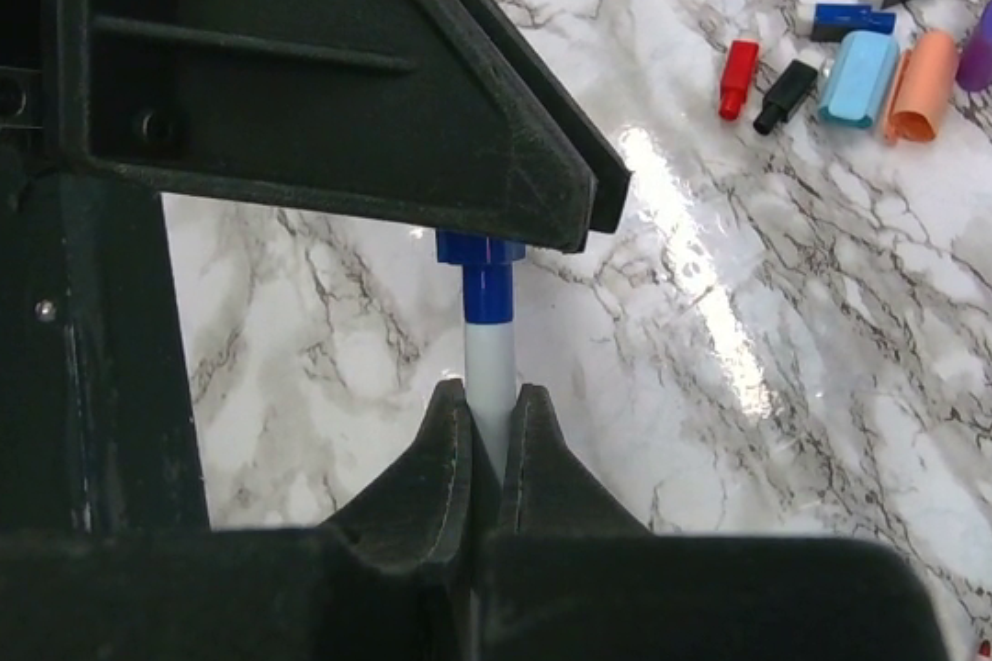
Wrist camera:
Operator: Can you estimate how wide the blue cap at (860,78) actually is?
Robot: About 0.023 meters, judging by the image.
Operator: Estimate the distance from the camera to the blue cap at (860,78).
Robot: Roughly 0.292 meters.
